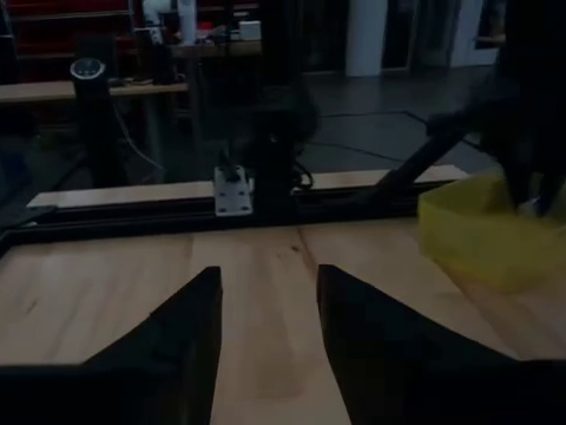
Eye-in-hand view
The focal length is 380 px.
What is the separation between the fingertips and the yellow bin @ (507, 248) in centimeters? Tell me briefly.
36.1 cm from the fingertips.
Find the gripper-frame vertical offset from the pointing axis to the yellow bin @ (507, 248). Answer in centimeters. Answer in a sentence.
It's 9.9 cm down.
